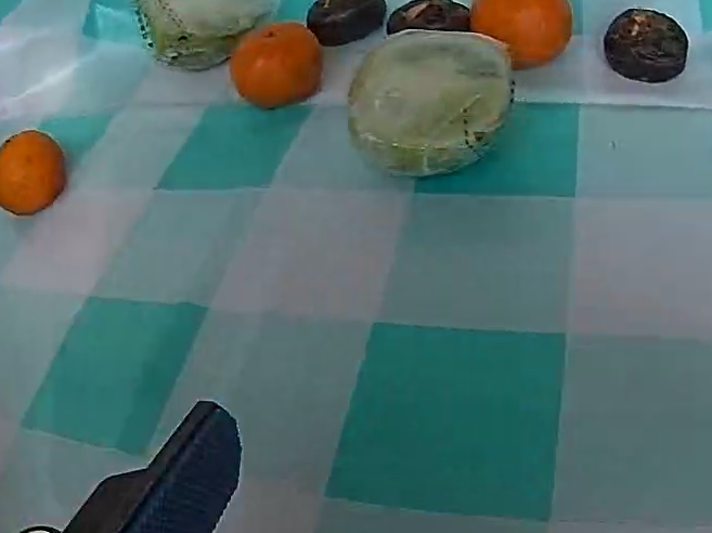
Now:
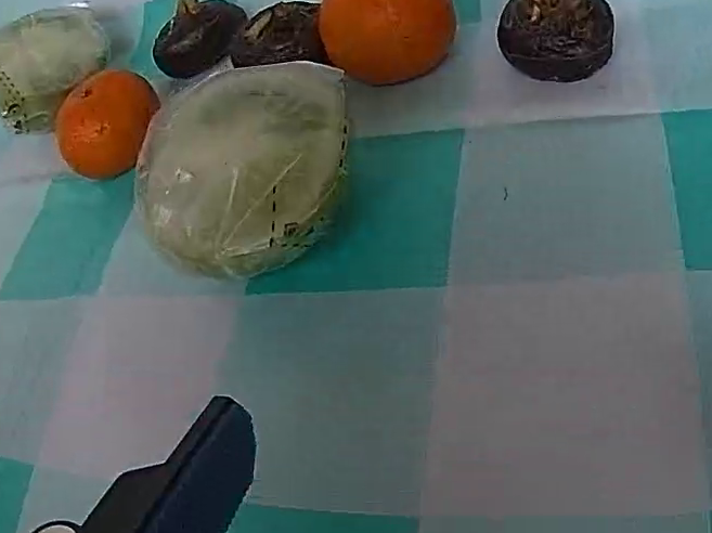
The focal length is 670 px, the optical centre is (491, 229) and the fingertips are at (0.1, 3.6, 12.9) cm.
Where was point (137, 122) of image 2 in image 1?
[311, 64]
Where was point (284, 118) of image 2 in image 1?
[467, 67]
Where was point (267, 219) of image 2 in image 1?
[461, 128]
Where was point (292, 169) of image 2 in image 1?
[477, 99]
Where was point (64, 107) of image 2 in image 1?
[243, 44]
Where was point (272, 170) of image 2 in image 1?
[462, 98]
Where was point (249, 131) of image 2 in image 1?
[442, 71]
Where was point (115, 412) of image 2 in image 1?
[295, 270]
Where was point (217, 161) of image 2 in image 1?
[418, 87]
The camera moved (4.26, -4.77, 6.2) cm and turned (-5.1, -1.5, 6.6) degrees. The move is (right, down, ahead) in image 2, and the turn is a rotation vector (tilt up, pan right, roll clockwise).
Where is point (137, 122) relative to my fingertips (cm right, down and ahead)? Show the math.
Same point in image 1: (311, 64)
Lens distortion: too large to triangulate
Depth by eye ≈ 20.6 cm
Right of the camera ≈ -12.2 cm
Down from the camera ≈ -3.7 cm
From the fingertips = (right, down, depth) - fingertips = (-12.2, -3.7, 20.6) - (0.1, 3.6, 12.9) = (-12.3, -7.3, 7.7) cm
Between the fingers? no
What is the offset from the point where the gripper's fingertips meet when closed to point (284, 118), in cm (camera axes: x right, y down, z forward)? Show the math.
Same point in image 1: (467, 67)
Lens distortion: small
Corrected for the turn = (467, 67) rotated by (5.1, 1.5, -6.6) degrees = (462, 6)
Disparity in x = 462 - 284 = 178 px
Pixels from centre = 462 - 491 = -29 px
Depth = (focal length × move right - pixels from centre × move ahead) / disparity = (670 × 4.26 - (-29) × 6.2) / 178 = (2854.2 - (-179.8)) / 178 = 3034 / 178 = 17.0 cm
Right of the camera ≈ -5.5 cm
Down from the camera ≈ -2.9 cm
From the fingertips = (right, down, depth) - fingertips = (-5.5, -2.9, 17.0) - (0.1, 3.6, 12.9) = (-5.6, -6.5, 4.1) cm
Between the fingers? no
